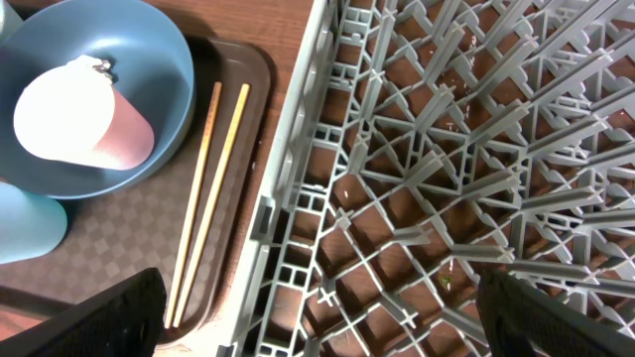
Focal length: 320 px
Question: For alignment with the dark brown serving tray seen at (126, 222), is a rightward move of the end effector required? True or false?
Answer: False.

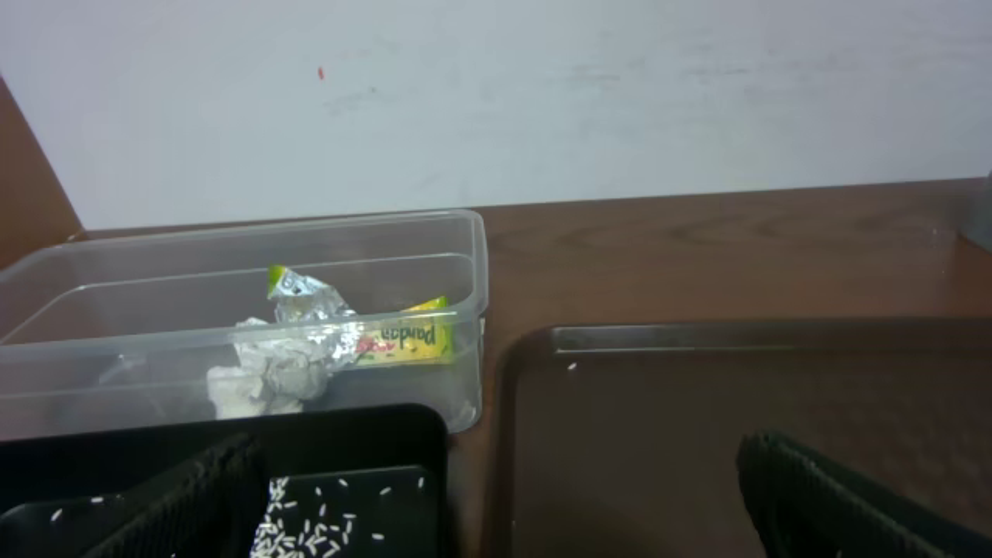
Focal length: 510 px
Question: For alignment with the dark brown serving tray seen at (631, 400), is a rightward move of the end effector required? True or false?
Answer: True.

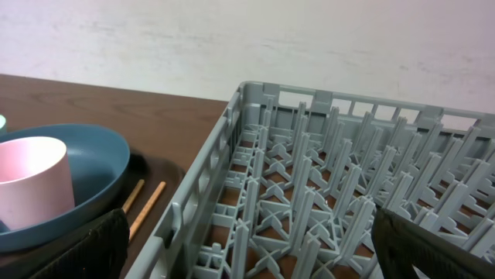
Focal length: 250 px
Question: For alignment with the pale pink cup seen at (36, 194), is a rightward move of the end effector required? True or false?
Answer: False.

